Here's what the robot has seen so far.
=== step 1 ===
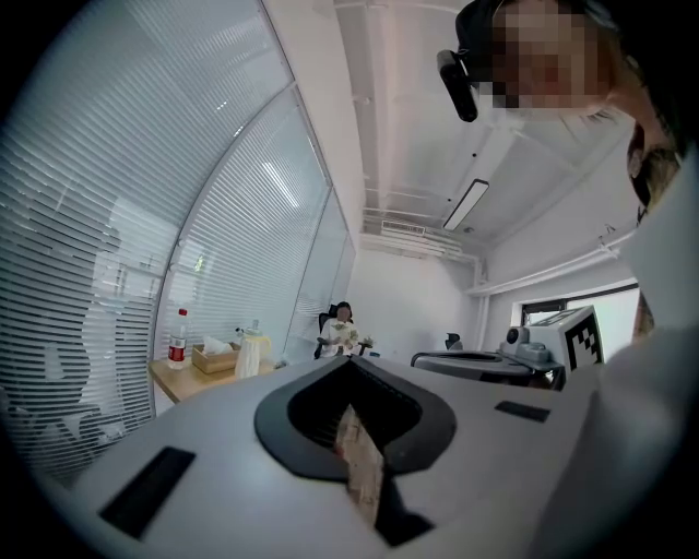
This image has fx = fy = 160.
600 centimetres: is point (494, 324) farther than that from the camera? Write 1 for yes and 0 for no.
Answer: 0
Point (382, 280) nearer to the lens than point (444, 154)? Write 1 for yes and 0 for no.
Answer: 0
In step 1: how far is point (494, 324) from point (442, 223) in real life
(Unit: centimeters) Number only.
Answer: 247
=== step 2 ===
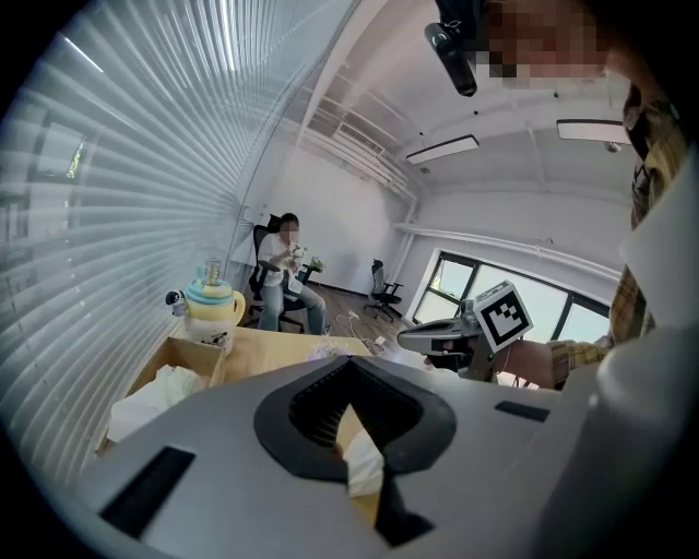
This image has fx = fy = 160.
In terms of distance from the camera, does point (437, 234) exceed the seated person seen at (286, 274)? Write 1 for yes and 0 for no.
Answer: 1
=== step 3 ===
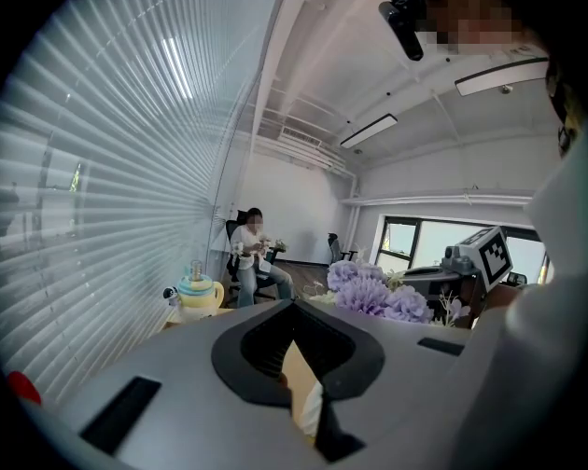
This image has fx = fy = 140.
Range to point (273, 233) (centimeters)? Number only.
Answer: 355
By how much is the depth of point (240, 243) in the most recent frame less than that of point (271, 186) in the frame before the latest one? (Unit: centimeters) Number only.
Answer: 39
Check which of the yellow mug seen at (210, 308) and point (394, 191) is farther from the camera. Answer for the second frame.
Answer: point (394, 191)
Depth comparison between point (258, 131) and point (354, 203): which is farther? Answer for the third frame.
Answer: point (354, 203)
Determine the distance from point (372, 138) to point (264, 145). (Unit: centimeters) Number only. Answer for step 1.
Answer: 209
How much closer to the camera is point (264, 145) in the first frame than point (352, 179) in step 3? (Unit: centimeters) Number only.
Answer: 309
